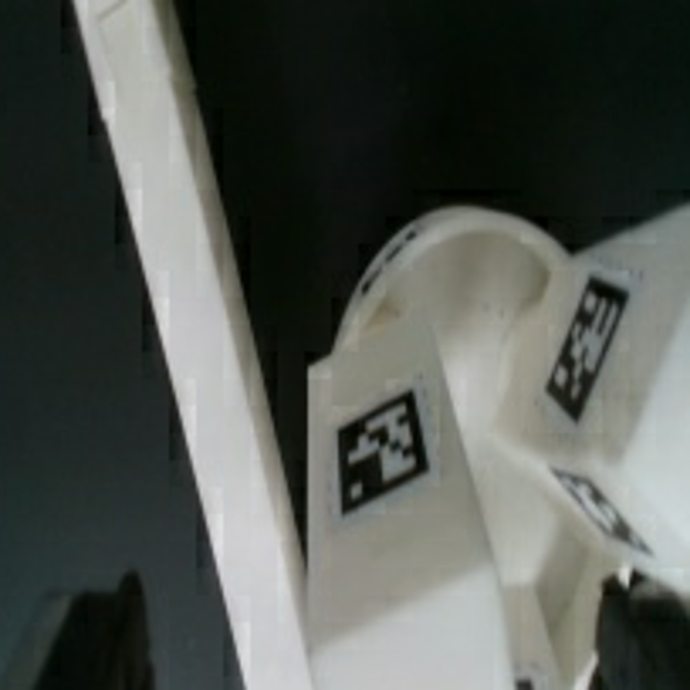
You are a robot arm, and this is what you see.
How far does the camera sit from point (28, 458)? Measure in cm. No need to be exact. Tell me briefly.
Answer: Looks like 20 cm.
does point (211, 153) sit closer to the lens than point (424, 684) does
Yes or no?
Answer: No
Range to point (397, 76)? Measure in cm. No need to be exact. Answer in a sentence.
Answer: Point (397, 76) sits about 18 cm away.
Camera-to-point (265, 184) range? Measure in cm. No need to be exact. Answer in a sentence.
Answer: It's 19 cm away.
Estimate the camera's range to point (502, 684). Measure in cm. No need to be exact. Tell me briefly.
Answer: Looks like 10 cm.
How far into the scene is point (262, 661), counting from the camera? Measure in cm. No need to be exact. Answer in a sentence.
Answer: It's roughly 17 cm from the lens.
